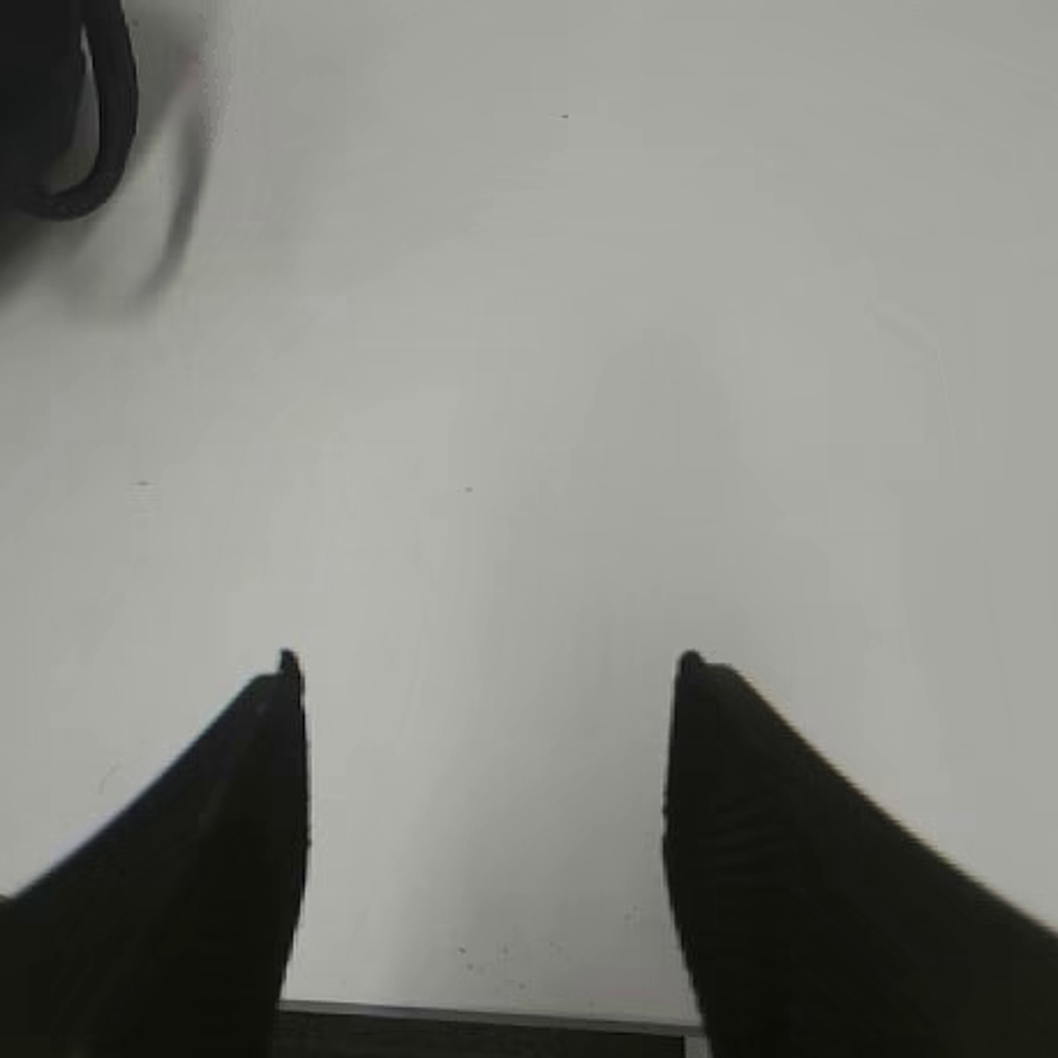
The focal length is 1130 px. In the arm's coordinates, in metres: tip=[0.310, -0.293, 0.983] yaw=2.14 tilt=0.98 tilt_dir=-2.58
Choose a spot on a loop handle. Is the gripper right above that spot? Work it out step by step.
Loop handle: at (105, 128)
Where the gripper would land: (466, 1032)
Gap right in the picture: about -0.126 m
Gap up in the picture: about 0.285 m
Picture right, in the arm's axes = (cos(yaw), sin(yaw)) = (cos(2.14), sin(2.14)) = (-0.539, 0.842)
Picture up, in the arm's axes = (-sin(yaw), cos(yaw)) = (-0.842, -0.539)
Move = gap right * picture right + gap up * picture up = -0.126 * (-0.539, 0.842) + 0.285 * (-0.842, -0.539) = (-0.172, -0.260) m
Goal = tip + move = (0.310, -0.293) + (-0.172, -0.260) = (0.138, -0.553) m
Distance to move = sqrt((-0.172)^2 + (-0.260)^2) = 0.312 m
Lined up (within 0.02 m)? 0.312 >= 0.02, so no
